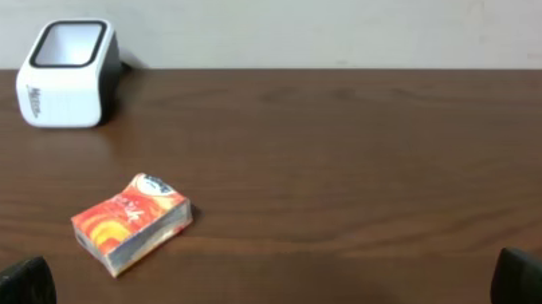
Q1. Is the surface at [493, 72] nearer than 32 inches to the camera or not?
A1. Yep.

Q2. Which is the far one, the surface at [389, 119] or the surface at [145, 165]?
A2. The surface at [389, 119] is farther.

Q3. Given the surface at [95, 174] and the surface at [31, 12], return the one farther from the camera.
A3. It's the surface at [31, 12].

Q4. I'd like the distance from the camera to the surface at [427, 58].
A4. Approximately 23.1 inches.

